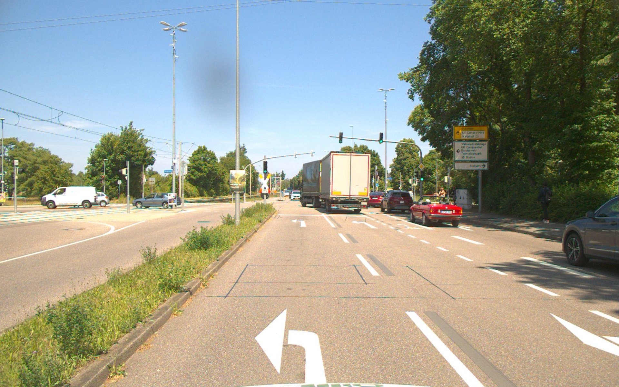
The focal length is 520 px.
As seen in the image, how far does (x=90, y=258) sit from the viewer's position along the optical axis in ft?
38.9

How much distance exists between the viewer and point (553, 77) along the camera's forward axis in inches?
1021

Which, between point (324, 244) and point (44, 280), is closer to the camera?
point (44, 280)

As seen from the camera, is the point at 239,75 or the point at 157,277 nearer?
the point at 157,277

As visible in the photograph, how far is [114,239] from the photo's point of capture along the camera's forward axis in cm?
1631

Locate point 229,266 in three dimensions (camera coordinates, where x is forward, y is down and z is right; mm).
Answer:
(10481, 1456, -1719)

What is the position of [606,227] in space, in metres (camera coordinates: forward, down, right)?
(10.41, 0.71, 5.84)

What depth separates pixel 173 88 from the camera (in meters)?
42.4

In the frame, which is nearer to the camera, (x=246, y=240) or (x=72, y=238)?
(x=246, y=240)

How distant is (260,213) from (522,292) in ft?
62.1

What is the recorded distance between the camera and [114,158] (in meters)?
68.3

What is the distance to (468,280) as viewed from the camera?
9177 mm

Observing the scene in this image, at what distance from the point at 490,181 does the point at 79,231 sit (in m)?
25.6

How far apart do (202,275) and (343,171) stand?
80.6ft

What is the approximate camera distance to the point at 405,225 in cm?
2329

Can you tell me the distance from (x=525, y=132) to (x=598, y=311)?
86.1ft

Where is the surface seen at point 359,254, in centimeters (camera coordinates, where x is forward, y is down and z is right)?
(1275, 149, 112)

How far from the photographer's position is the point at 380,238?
668 inches

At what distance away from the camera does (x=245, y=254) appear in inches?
485

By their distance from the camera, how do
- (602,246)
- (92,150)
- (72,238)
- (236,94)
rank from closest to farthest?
(602,246) < (72,238) < (236,94) < (92,150)

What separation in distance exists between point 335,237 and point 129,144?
5981 centimetres

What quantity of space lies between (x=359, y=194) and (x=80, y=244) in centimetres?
2025

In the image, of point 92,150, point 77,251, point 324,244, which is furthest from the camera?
point 92,150
